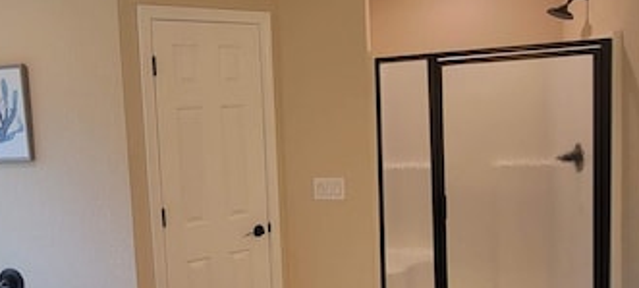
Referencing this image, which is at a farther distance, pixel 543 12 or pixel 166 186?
pixel 543 12

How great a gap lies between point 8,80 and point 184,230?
1094 millimetres

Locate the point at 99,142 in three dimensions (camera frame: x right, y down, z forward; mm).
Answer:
(-1015, -9, 2452)

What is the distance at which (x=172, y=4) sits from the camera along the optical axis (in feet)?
8.33

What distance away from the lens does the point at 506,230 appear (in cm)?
301

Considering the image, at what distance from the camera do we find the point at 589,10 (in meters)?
3.12

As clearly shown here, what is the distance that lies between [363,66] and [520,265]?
131cm

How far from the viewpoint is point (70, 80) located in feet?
8.02

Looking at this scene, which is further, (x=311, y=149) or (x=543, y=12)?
(x=543, y=12)

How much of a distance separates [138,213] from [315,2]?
135 cm

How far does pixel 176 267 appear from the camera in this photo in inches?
103

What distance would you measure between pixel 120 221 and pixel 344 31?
142cm

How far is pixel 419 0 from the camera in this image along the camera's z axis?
12.3 ft

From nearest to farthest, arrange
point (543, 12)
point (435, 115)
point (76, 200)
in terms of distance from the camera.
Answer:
1. point (76, 200)
2. point (435, 115)
3. point (543, 12)

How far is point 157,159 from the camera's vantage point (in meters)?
2.54

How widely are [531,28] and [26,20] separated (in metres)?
2.93

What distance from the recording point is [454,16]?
3734 mm

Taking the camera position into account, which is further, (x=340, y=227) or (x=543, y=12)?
(x=543, y=12)

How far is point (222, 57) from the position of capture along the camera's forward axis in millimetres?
2701

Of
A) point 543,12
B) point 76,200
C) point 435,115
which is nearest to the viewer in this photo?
point 76,200

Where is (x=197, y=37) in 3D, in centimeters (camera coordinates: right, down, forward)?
(-59, -51, 263)

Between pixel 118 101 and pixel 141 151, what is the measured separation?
251mm

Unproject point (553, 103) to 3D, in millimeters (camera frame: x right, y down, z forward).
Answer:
(1107, -193, 2872)
